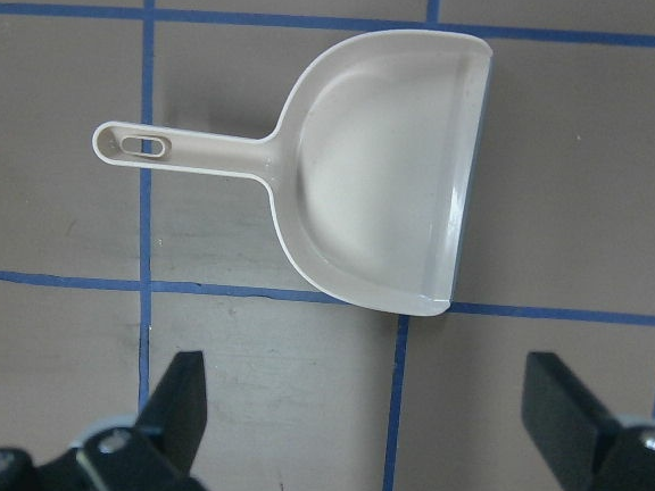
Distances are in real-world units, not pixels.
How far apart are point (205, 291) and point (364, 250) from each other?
0.486ft

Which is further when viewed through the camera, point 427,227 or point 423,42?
point 427,227

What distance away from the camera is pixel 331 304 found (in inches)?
18.67

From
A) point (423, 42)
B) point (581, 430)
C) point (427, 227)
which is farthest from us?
point (427, 227)

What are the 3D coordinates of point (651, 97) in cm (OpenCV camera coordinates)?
(27.7, -12.7, 45.2)

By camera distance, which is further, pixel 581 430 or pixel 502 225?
pixel 502 225

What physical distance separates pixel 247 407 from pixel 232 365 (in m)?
0.041

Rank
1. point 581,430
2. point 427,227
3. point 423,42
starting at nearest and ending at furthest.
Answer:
1. point 581,430
2. point 423,42
3. point 427,227

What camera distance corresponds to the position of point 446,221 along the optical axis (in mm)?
462

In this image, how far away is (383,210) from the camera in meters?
0.464

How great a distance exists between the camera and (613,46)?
0.450 metres

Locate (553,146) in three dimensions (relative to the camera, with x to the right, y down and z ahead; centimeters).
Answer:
(19.6, -8.6, 45.8)

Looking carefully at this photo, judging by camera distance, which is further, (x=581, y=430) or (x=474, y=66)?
(x=474, y=66)

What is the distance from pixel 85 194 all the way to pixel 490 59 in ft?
1.220

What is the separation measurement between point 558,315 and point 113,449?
447 mm

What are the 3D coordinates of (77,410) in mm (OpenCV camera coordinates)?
(-229, 152, 479)

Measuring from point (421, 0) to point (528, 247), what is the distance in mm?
233

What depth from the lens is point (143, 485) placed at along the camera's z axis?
0.085m

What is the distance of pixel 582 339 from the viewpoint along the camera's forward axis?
1.543 ft

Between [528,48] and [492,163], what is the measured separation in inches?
3.99

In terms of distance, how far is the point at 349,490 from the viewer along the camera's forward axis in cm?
48.6

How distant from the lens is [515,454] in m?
0.479

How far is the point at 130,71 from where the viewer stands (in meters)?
0.461
